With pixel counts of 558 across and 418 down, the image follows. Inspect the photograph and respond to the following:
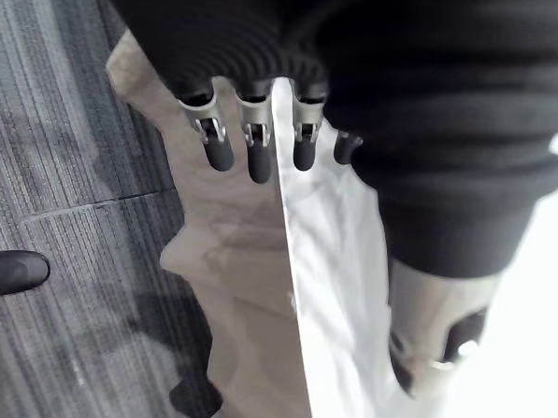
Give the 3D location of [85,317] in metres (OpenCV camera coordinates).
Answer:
(-0.350, 0.197, 0.520)

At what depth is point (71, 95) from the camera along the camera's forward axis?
1.659ft

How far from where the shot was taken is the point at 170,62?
78 millimetres

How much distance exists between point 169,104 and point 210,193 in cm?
10.8

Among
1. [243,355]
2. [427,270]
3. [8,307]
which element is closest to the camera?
[427,270]

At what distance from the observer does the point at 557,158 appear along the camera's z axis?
5.0 centimetres

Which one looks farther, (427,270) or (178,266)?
(178,266)

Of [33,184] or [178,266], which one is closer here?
[178,266]

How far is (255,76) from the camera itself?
0.08m

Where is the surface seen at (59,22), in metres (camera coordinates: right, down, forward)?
(-0.370, -0.314, 0.494)

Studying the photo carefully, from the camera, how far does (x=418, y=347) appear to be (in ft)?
0.22

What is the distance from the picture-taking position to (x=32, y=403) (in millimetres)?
474

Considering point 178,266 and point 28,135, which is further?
point 28,135

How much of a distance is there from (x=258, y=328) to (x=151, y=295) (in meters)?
0.39

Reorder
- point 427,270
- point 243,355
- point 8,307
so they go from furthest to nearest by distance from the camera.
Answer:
point 8,307 > point 243,355 > point 427,270

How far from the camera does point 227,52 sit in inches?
2.85

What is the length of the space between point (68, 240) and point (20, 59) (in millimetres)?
300

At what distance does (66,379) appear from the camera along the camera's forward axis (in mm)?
503

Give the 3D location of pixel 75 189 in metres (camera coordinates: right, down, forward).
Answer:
(-0.356, -0.033, 0.509)

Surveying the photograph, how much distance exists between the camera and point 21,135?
1.534 feet

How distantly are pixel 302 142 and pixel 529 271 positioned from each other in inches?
4.76

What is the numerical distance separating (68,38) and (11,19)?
0.08 meters

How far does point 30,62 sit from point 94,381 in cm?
56.2
